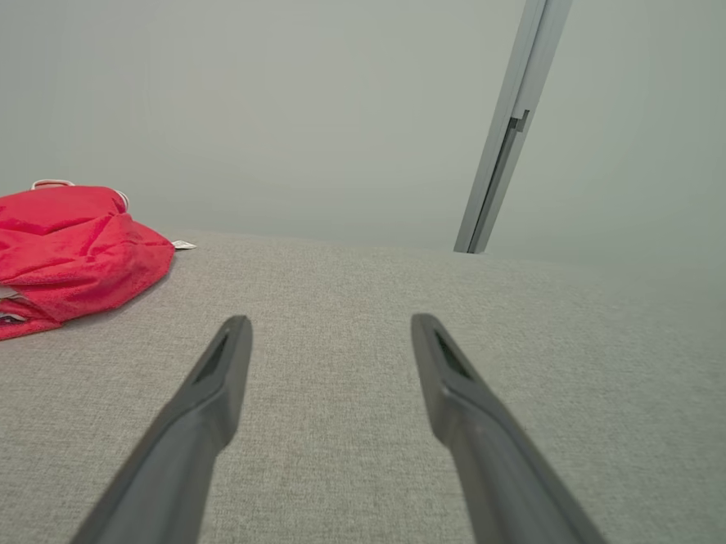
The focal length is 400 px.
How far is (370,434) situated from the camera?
0.714 ft

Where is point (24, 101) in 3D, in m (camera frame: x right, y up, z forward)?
(-0.536, 0.274, 0.611)

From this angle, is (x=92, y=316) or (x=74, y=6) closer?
(x=92, y=316)

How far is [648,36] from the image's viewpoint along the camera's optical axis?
0.651 m

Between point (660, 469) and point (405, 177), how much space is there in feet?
1.896

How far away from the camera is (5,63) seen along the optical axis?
1.916 feet

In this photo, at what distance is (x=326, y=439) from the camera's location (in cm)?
21.1

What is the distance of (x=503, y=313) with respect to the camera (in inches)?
13.70

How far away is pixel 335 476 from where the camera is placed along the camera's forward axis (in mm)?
193

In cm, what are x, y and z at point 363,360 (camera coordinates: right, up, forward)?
(0.0, -6.0, 26.8)

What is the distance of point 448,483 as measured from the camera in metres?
0.200

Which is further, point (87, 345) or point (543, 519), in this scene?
point (87, 345)

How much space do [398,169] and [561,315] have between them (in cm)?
43.2

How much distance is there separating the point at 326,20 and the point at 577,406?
0.602 m

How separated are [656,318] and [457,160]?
42.3 cm

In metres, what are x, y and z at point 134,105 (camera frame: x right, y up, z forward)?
(-0.363, 0.266, 0.632)

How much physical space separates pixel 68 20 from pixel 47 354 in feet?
1.913

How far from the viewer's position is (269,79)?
0.635 metres

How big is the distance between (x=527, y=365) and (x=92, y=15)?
28.69 inches

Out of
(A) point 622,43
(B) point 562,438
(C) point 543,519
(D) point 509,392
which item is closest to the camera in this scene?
(C) point 543,519

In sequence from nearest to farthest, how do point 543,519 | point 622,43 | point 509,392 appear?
point 543,519 → point 509,392 → point 622,43

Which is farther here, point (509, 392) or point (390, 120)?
point (390, 120)

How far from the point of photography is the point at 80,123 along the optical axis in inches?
25.02
